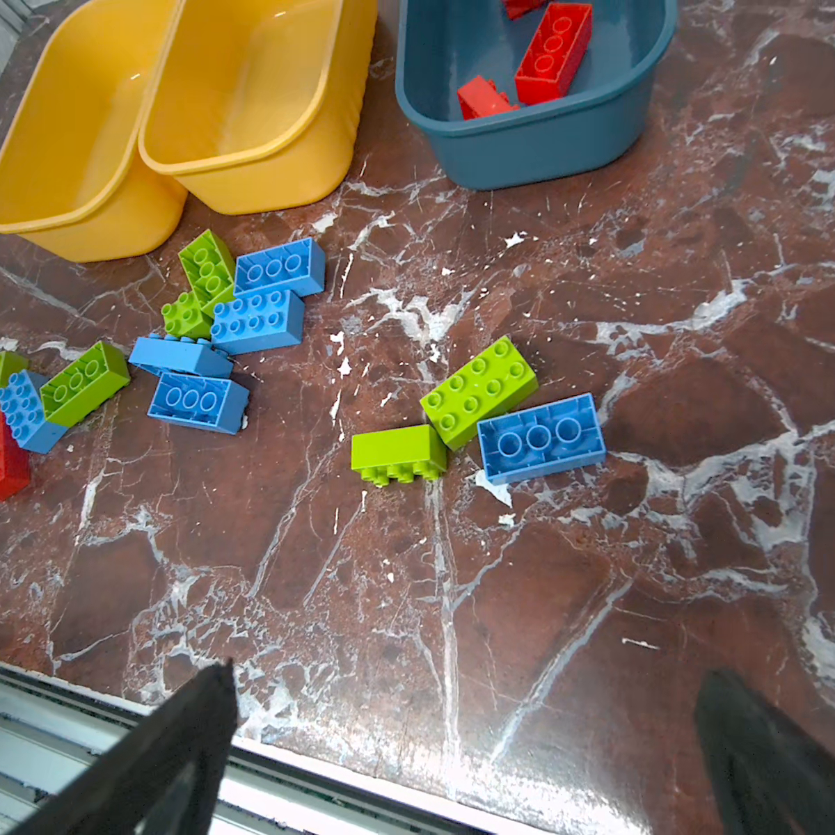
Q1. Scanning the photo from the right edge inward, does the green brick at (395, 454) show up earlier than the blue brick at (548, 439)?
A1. no

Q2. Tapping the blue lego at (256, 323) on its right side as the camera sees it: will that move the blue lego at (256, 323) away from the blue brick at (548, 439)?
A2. yes

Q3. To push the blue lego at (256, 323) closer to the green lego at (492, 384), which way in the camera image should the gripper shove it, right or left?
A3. right

